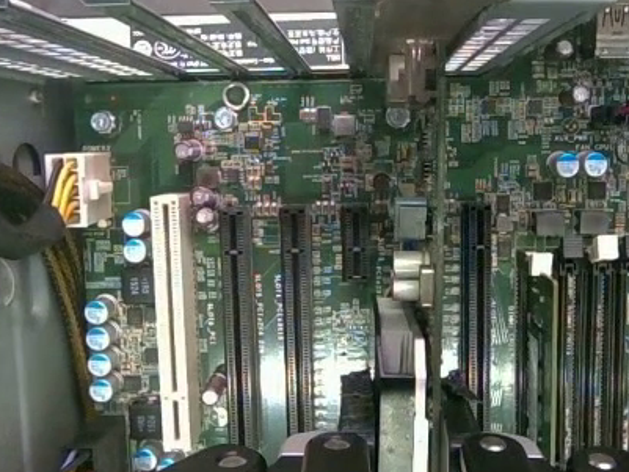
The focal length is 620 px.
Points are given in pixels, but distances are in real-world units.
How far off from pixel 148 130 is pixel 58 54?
6.1 cm

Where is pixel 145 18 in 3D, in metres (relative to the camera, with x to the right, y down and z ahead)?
(-0.031, -0.041, 0.116)

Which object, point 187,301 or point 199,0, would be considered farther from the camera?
point 187,301

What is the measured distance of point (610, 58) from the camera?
182 millimetres

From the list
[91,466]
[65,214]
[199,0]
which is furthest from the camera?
[91,466]

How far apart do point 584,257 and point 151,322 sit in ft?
0.490

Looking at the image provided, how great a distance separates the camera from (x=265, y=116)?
210 millimetres

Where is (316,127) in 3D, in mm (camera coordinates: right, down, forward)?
(1, -37, 209)

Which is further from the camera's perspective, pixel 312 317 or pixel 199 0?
pixel 312 317

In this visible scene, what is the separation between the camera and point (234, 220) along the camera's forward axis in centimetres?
21.3

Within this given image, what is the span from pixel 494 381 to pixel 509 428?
0.70 inches

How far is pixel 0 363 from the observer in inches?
7.50

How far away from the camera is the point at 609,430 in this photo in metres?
0.212

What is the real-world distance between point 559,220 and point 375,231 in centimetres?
6.3

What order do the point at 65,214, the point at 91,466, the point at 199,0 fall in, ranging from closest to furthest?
the point at 199,0, the point at 65,214, the point at 91,466

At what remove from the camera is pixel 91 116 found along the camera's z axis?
0.215m

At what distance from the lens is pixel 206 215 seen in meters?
0.206

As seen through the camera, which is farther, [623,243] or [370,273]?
[370,273]

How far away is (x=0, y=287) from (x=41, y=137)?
0.054 meters

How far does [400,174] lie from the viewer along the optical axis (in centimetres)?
20.8

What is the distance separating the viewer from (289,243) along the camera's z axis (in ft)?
0.702

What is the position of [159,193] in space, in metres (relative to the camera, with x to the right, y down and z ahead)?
(-0.053, -0.015, 0.216)

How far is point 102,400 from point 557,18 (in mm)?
188
